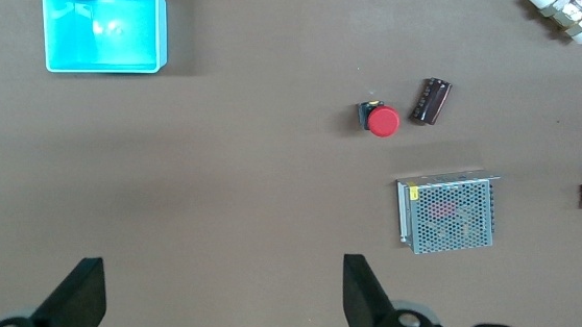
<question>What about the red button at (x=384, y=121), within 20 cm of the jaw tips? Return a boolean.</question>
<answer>false</answer>
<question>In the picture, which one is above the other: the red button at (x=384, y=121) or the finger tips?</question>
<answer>the red button at (x=384, y=121)</answer>
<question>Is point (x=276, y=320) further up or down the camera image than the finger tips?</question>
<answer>down</answer>
